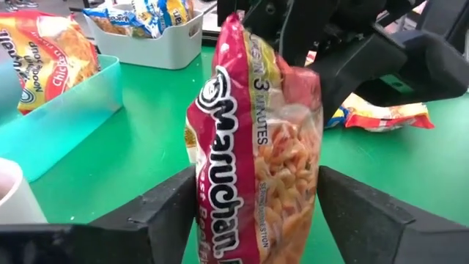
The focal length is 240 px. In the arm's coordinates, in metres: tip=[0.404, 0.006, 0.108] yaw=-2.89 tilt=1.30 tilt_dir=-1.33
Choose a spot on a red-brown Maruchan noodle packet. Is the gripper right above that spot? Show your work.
Red-brown Maruchan noodle packet: pixel (253, 134)
Spot straight below the gripper: (258, 175)
Error right in the picture: about -0.006 m
Error up in the picture: about -0.010 m, ignoring height (the point only appears above the landing spot because of the viewpoint)
Picture right, in the arm's axes = (cos(yaw), sin(yaw)) = (cos(-2.89), sin(-2.89)) = (-0.969, -0.249)
Picture up, in the arm's axes = (-sin(yaw), cos(yaw)) = (0.249, -0.969)
Move = error right * picture right + error up * picture up = -0.006 * (-0.969, -0.249) + (-0.010) * (0.249, -0.969) = (0.003, 0.011) m
New position = tip + move = (0.404, 0.006) + (0.003, 0.011) = (0.407, 0.017) m
Distance to move = sqrt(0.003^2 + 0.011^2) = 0.011 m
Lined up (within 0.02 m)? 0.011 < 0.02, so yes
